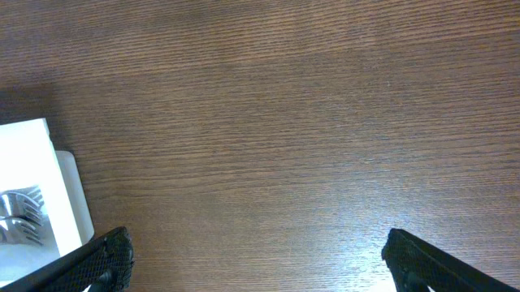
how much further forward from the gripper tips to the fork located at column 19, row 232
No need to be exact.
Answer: It's 0.11 m.
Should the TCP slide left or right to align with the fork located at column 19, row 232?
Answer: Should be left.
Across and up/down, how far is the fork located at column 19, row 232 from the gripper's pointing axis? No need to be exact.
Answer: Shift 0.21 m left and 0.10 m down.
